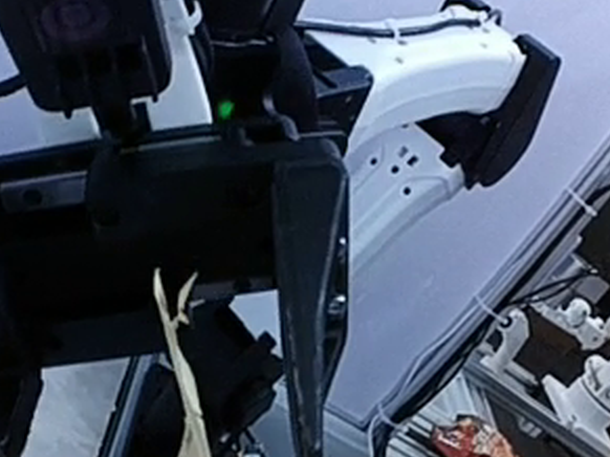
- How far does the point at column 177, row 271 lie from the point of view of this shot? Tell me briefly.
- Estimated at 8 inches.
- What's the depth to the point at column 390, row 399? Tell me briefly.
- About 33 inches.
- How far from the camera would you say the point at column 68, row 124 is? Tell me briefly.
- About 8 inches.
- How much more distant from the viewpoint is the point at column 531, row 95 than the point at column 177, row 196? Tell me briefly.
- 11 inches farther.
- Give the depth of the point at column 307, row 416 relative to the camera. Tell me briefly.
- I'd estimate 7 inches.
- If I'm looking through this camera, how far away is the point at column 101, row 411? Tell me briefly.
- Around 23 inches.
